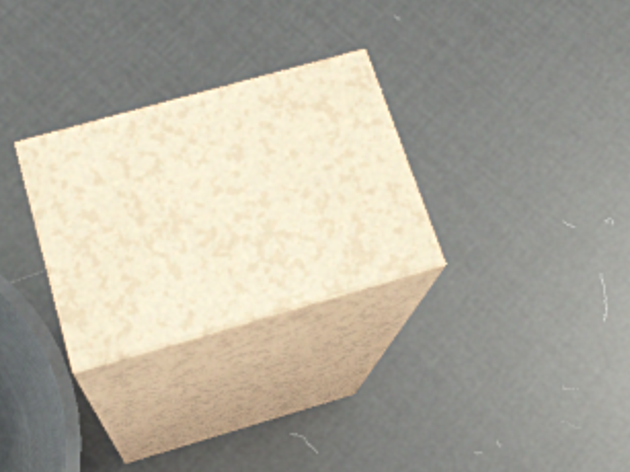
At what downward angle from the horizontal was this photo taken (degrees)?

73

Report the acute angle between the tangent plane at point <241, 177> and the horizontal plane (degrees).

0

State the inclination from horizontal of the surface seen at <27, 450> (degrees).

53

